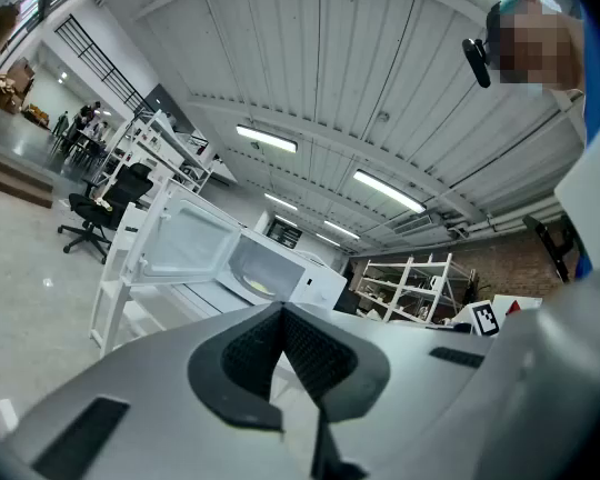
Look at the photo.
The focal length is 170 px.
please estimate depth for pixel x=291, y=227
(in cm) about 453.8 cm
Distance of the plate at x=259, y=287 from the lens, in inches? about 25.6 in
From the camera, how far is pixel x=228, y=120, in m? about 2.682 m
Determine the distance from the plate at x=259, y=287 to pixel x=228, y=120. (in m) about 3.517 m
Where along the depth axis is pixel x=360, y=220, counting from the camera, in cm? about 424.9 cm
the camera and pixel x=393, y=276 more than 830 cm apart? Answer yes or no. no
